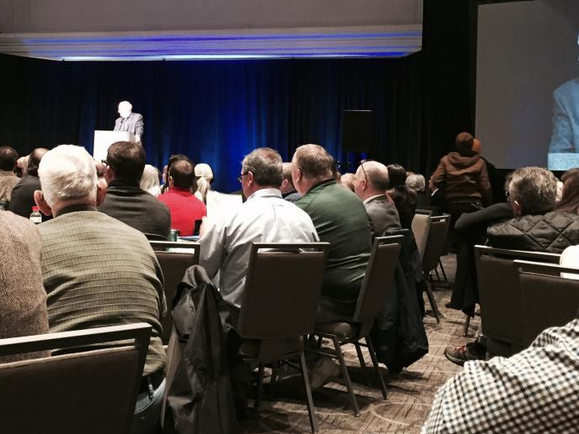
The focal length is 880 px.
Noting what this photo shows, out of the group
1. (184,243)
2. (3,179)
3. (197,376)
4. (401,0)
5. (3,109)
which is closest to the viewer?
(197,376)

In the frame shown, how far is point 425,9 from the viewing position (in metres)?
9.67

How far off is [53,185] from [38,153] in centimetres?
357

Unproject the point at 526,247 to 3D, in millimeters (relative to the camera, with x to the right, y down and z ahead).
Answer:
(1173, 147, 4554)

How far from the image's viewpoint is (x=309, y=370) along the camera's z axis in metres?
4.94

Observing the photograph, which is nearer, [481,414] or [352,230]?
[481,414]

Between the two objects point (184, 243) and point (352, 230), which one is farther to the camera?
point (352, 230)

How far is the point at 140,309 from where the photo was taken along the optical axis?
8.18ft

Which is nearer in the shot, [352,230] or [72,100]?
[352,230]

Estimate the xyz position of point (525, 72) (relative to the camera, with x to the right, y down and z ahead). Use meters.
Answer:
(2.43, -1.51, 9.31)

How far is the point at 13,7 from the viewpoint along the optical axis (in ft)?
37.8

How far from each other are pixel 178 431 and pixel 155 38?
9472mm

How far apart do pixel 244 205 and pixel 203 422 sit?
199 centimetres

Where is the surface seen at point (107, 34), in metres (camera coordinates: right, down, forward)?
(-2.39, -2.40, 11.22)

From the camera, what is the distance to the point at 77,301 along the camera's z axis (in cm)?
242

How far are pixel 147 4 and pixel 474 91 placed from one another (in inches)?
172

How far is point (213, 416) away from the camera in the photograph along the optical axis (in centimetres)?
223

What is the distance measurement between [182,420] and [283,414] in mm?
2306

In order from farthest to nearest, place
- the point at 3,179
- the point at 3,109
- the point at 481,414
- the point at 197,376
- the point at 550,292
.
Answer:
the point at 3,109
the point at 3,179
the point at 550,292
the point at 197,376
the point at 481,414

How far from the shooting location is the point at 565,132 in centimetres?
911

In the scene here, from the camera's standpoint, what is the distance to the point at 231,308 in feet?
13.0

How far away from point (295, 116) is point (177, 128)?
1820 millimetres

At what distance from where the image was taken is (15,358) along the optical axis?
5.97 feet
